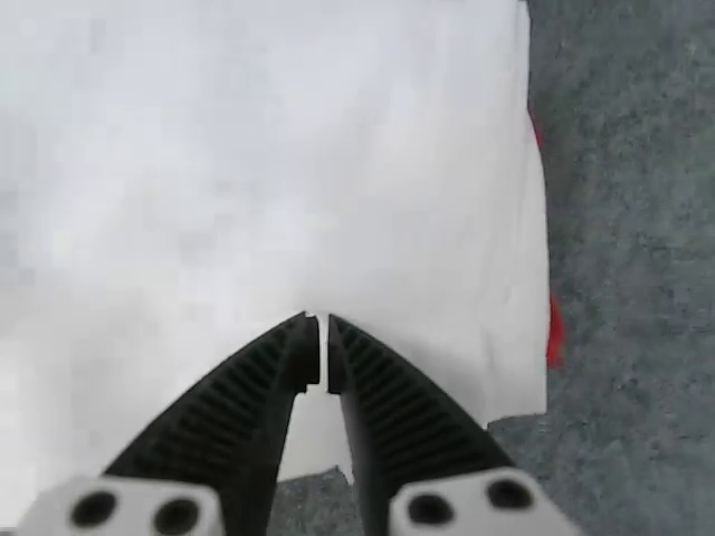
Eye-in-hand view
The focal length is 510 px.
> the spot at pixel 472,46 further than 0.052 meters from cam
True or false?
true
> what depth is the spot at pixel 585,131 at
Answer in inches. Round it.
8 inches
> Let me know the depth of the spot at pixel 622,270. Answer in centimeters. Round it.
21 centimeters
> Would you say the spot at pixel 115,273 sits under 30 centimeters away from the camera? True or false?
true
